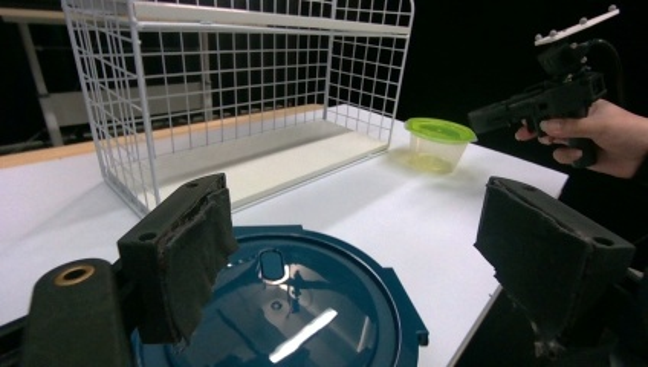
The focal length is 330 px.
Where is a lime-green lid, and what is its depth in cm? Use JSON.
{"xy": [433, 129], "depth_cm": 54.0}
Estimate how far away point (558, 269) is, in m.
0.072
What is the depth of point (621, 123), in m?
0.373
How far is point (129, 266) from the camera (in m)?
0.067
